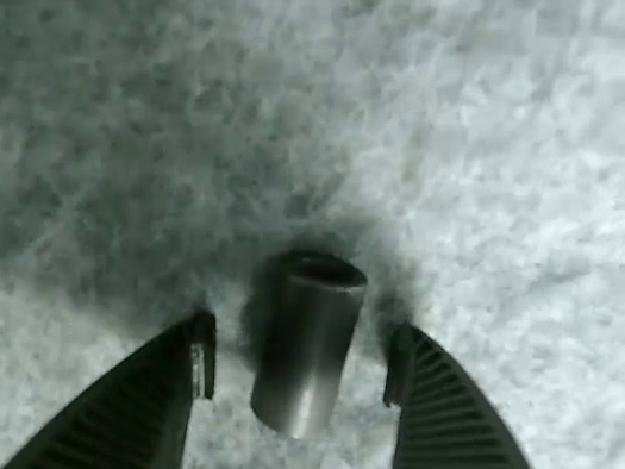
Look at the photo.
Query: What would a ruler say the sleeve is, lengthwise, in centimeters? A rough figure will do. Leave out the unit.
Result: 4
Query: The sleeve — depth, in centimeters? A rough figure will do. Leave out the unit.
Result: 10
